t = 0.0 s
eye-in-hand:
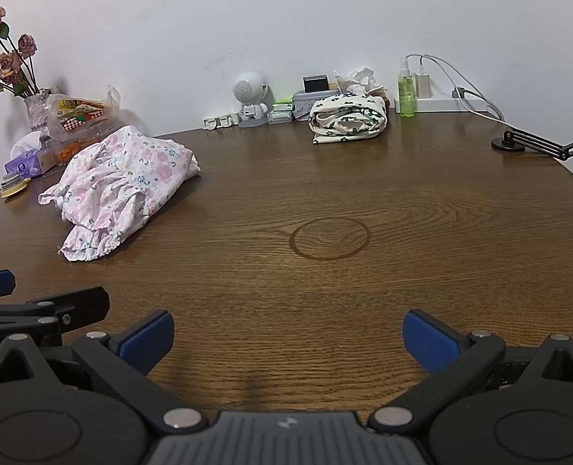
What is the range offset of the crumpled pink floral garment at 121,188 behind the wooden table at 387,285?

0.169 metres

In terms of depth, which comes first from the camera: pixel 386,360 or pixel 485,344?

Pixel 485,344

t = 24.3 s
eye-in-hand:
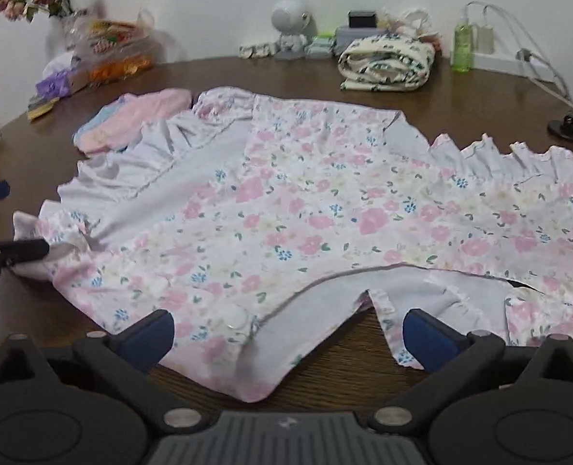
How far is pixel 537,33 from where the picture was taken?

0.493 metres

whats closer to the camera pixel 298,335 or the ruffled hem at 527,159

Pixel 298,335

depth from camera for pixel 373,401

0.164 metres

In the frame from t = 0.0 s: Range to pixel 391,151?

0.534 metres

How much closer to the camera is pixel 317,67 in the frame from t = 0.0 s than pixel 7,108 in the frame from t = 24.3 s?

0.606 metres

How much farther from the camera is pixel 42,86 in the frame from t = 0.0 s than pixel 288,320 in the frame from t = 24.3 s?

0.732 metres

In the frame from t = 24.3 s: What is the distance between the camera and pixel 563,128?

0.343 metres

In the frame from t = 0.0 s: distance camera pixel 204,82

0.863 metres

